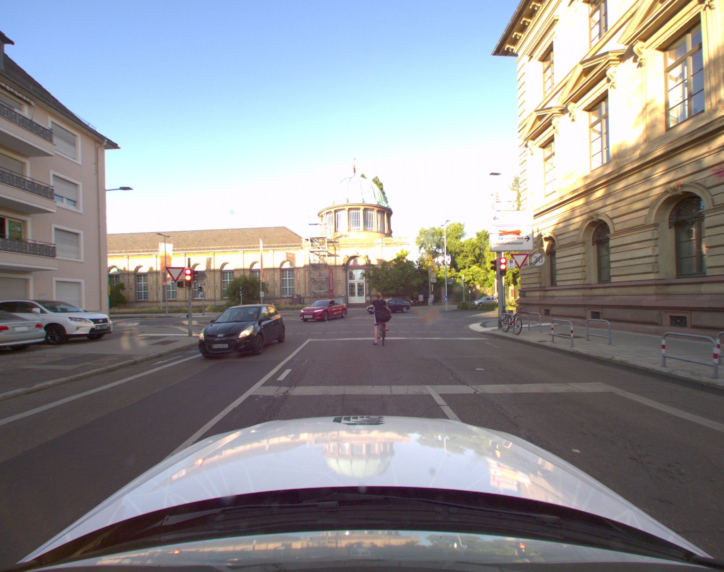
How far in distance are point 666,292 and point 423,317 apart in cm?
1461

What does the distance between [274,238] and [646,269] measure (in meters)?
48.8

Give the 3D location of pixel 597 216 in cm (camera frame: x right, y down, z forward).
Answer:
(933, -272, 1267)

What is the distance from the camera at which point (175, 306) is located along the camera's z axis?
49.2 meters

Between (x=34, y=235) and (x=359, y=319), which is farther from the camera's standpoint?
(x=359, y=319)

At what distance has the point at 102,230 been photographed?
18.2 m

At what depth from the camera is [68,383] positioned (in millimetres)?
6342

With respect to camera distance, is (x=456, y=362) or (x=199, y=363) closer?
(x=456, y=362)

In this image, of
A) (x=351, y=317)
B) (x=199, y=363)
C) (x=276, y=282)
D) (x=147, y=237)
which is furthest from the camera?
(x=147, y=237)

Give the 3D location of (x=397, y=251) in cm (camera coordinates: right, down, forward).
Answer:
(536, -519, 4821)

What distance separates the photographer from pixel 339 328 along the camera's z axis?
638 inches

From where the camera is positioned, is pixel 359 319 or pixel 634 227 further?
pixel 359 319

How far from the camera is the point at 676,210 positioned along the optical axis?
1018 cm

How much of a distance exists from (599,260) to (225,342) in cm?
1489

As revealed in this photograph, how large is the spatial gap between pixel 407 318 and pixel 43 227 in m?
21.2

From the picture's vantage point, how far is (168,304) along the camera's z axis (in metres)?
49.4

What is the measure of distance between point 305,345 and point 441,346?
14.5 ft

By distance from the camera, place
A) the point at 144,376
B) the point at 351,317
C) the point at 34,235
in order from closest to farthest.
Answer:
1. the point at 144,376
2. the point at 34,235
3. the point at 351,317

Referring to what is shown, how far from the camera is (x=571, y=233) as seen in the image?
46.5 feet

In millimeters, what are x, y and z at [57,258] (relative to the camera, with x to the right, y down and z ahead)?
(-15462, -1359, 15292)

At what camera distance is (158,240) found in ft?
177

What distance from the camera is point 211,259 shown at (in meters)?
49.2

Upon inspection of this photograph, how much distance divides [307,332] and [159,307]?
1570 inches
